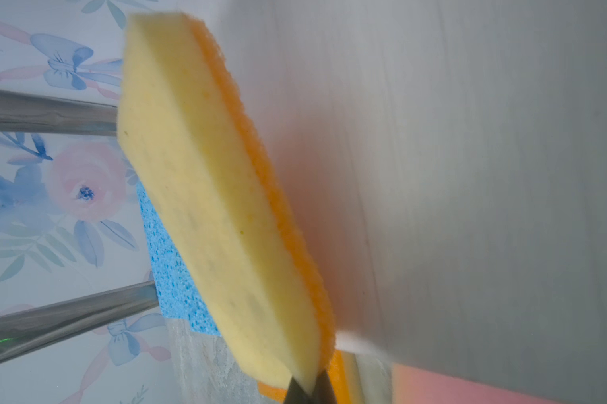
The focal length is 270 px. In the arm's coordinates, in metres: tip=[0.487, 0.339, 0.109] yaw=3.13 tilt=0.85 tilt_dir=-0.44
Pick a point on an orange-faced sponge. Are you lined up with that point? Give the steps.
Orange-faced sponge: pixel (188, 140)
Where the gripper would land, going straight down: (347, 354)
Offset right in the image ≈ -0.011 m
Offset up in the image ≈ 0.076 m
Image right, in the arm's axes = (cos(yaw), sin(yaw)) = (cos(3.13), sin(3.13)) = (-1.000, 0.012)
Image up, in the arm's axes = (-sin(yaw), cos(yaw)) = (-0.012, -1.000)
Move = offset right × image right + offset up × image up = -0.011 × (-1.000, 0.012) + 0.076 × (-0.012, -1.000) = (0.010, -0.076) m
Goal = tip + move = (0.487, 0.339) + (0.010, -0.076) = (0.497, 0.263) m
Length of the move = √(0.010² + (-0.076)²) = 0.077 m
Lined up (within 0.02 m)? 0.077 ≥ 0.02, so no
